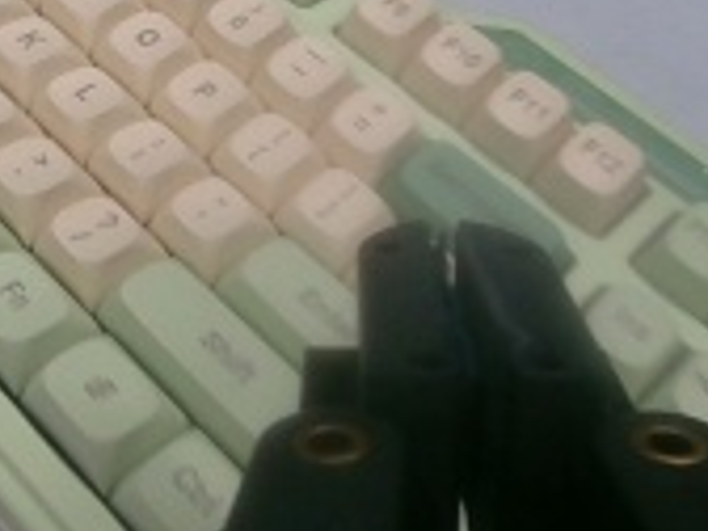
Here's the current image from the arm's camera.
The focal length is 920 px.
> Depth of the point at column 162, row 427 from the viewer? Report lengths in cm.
Approximately 14.7 cm
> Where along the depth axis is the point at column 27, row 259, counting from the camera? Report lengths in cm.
Approximately 16.0 cm
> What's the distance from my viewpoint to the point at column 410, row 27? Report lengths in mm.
Approximately 198 mm
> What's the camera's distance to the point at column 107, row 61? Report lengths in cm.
Approximately 19.2 cm
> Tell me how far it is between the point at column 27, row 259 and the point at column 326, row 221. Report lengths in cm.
Approximately 5.4 cm
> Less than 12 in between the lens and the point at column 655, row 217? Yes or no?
Yes
